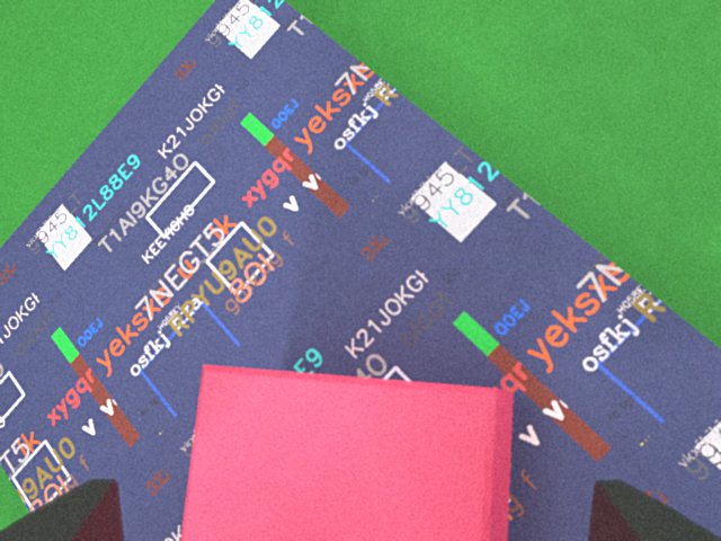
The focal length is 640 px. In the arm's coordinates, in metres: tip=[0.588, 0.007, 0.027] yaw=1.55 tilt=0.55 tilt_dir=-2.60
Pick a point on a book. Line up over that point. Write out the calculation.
Book: at (327, 272)
Where the gripper would land: (369, 516)
Error right in the picture ≈ -0.023 m
Error up in the picture ≈ 0.052 m
Picture right, in the arm's axes = (cos(yaw), sin(yaw)) = (cos(1.55), sin(1.55)) = (0.021, 1.000)
Picture up, in the arm's axes = (-sin(yaw), cos(yaw)) = (-1.000, 0.021)
Move = error right × picture right + error up × picture up = -0.023 × (0.021, 1.000) + 0.052 × (-1.000, 0.021) = (-0.052, -0.022) m
Target = tip + move = (0.588, 0.007) + (-0.052, -0.022) = (0.536, -0.015) m
Length of the move = √((-0.052)² + (-0.022)²) = 0.056 m
Already lined up (within 0.02 m)? 0.056 ≥ 0.02, so no
